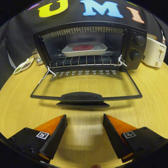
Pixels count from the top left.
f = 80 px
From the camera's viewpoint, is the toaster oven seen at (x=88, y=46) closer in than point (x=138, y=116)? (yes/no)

No.

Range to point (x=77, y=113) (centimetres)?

The depth is 16.2 centimetres.

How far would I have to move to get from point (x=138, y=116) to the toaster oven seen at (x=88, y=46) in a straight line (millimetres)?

I get 289 millimetres.

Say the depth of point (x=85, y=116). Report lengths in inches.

Point (x=85, y=116) sits about 6.1 inches away.

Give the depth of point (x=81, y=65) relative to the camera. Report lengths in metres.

Roughly 0.218 metres from the viewpoint.

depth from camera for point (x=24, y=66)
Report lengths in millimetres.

Roughly 383 millimetres.

